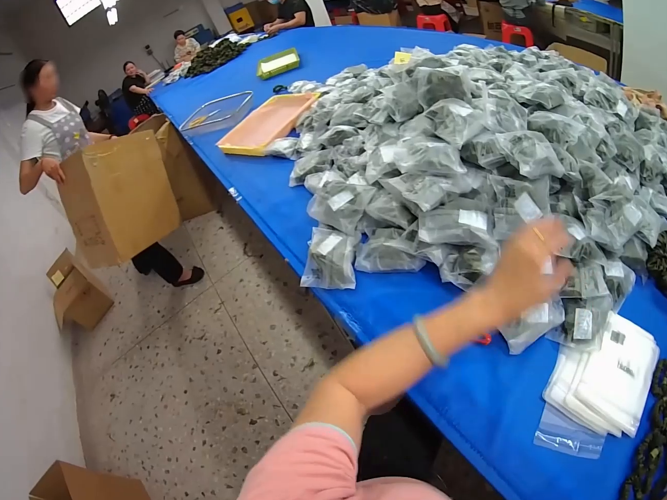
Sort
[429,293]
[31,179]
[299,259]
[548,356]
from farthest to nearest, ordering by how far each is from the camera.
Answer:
[31,179], [299,259], [429,293], [548,356]

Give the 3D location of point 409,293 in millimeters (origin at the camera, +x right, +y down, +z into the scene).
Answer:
(134, 76, 537)

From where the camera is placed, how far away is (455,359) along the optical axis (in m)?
0.44

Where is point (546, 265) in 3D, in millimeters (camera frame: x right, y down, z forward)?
(340, 26, 416)

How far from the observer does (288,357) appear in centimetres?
135.1

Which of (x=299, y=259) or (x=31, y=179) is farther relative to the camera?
(x=31, y=179)

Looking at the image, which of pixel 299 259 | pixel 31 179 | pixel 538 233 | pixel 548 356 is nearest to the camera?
pixel 538 233

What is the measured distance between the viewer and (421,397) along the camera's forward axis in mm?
424

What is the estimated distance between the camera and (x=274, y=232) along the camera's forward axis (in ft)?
2.44

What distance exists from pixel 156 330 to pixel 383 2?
13.970 feet

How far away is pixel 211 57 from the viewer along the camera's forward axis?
8.009 feet

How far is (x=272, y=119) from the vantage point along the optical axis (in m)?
1.08

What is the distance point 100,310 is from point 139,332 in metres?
0.41

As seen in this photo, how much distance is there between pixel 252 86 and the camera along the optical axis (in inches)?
60.31

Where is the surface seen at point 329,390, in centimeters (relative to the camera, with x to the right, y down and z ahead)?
(-0.2, 15.8, 33.0)

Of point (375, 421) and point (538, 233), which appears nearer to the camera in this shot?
point (538, 233)

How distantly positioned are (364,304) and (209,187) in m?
1.94

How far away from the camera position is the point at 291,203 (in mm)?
805

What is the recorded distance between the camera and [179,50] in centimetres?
412.3

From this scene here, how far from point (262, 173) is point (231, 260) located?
1020mm

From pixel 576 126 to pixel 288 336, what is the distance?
1.35 m

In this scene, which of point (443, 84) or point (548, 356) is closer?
point (548, 356)

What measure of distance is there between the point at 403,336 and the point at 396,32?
2068 mm
